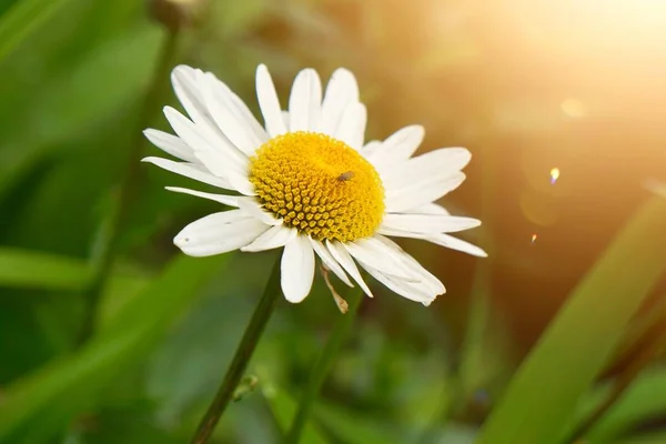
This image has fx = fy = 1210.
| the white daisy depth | 15.9 centimeters. |
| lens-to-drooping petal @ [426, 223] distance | 16.6 centimeters. |
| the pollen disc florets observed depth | 15.8 centimeters. |
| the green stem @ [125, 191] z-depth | 21.6 centimeters. |
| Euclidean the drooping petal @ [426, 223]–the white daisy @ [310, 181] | 1.8 centimeters. |
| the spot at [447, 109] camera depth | 29.4 centimeters. |
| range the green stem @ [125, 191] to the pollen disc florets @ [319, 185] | 6.8 centimeters. |
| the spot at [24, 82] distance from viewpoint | 28.3 centimeters. |
